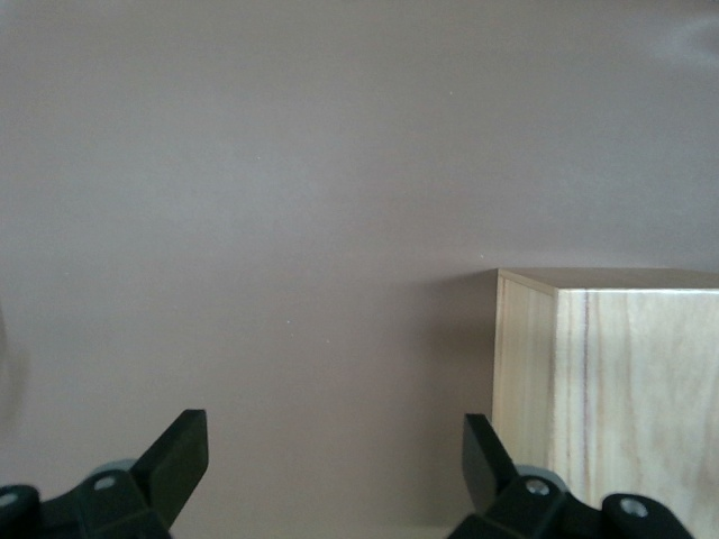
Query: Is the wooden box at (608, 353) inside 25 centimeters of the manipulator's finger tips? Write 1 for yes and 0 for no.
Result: 0
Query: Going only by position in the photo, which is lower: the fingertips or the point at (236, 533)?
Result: the point at (236, 533)
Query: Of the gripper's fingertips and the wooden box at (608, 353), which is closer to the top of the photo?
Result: the wooden box at (608, 353)
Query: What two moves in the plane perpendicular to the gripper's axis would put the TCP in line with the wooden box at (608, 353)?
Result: 25.4 centimeters right, then 3.9 centimeters down
